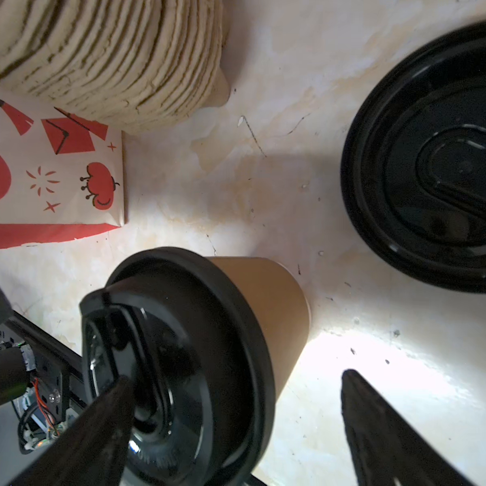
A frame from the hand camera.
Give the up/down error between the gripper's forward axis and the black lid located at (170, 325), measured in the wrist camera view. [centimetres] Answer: 2.5 up
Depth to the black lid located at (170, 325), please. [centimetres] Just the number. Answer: 8.6
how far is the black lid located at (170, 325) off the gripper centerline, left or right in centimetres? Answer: 2.2 to the left
